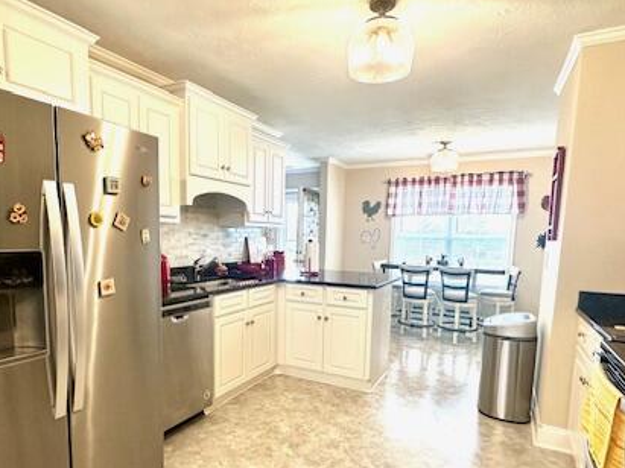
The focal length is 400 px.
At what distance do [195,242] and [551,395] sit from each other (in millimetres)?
2951

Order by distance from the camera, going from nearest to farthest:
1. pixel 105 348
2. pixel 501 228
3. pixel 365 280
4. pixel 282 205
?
pixel 105 348 → pixel 365 280 → pixel 282 205 → pixel 501 228

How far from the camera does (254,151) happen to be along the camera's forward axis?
3861mm

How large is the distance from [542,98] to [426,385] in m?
2.56

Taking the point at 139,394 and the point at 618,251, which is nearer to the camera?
the point at 139,394

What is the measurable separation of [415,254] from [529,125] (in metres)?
2.54

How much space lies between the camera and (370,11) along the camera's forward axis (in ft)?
7.20

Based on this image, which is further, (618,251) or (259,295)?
(259,295)

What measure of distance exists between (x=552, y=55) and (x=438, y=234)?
12.2 feet

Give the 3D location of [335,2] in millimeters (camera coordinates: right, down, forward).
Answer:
(97, -1102, 2094)

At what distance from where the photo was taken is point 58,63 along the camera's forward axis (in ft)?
6.81

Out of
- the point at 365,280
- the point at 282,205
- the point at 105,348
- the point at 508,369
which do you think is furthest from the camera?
the point at 282,205

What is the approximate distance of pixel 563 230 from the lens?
2.52 metres

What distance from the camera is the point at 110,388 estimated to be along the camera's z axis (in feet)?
5.35

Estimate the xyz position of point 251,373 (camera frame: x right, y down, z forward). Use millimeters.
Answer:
(-517, 1172, 3222)

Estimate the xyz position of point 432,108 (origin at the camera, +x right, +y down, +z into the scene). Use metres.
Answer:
(1.04, -1.08, 3.79)

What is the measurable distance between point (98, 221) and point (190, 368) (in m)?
1.32

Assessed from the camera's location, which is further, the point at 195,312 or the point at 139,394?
the point at 195,312

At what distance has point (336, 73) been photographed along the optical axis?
2977 millimetres

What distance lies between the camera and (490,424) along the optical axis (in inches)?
110

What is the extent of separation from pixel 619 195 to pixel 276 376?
2800 mm

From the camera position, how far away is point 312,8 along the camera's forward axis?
214cm

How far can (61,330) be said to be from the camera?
1.39m
